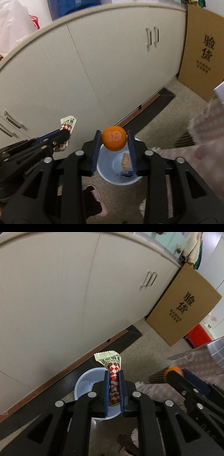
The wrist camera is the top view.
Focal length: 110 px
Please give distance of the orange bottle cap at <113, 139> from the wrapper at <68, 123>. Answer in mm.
around 96 mm

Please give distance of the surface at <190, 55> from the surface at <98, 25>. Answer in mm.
around 863 mm

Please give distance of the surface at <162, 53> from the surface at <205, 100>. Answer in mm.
around 697 mm

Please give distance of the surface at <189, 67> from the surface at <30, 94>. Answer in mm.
around 1161 mm

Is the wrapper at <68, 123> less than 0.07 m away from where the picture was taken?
nope

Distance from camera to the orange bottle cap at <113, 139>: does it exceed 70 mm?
yep

